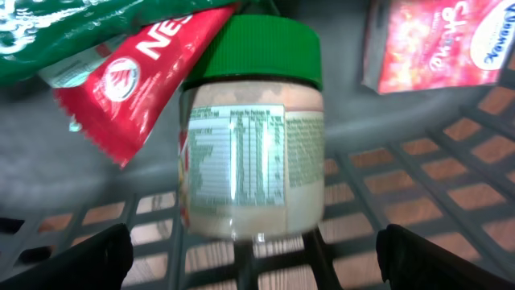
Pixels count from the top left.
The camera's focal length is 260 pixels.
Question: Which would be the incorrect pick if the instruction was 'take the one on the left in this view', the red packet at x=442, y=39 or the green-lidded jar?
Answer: the red packet

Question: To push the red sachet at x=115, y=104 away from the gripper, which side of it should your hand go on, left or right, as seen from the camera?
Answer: right

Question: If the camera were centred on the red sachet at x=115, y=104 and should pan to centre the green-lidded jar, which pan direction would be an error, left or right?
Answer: left

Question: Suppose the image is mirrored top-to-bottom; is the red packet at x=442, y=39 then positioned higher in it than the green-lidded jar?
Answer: no

